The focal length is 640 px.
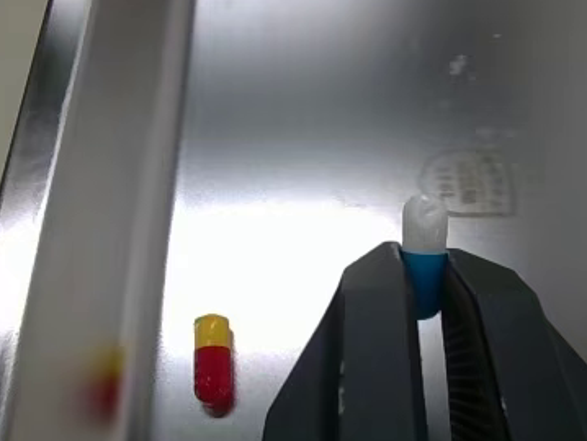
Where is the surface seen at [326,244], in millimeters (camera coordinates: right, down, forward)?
(8, 6, 156)

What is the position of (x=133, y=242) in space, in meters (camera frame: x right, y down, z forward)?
(-0.037, 0.005, 0.156)

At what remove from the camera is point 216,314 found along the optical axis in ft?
0.461

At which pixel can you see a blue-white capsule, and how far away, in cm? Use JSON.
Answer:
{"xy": [421, 232], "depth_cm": 9.5}

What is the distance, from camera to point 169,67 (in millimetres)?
185

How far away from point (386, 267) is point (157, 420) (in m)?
0.074

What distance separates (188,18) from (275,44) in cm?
2.7

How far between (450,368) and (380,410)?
28 mm

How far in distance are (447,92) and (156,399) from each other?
11.3 cm

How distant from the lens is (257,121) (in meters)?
0.175

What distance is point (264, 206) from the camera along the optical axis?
16.1 centimetres

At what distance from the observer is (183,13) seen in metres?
0.195

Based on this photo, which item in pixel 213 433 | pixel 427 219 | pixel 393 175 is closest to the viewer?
pixel 427 219

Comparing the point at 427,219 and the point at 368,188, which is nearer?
the point at 427,219

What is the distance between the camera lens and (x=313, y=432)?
0.064 m

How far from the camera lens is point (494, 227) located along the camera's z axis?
0.520ft

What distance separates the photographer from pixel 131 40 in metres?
0.173

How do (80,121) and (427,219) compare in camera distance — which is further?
(80,121)
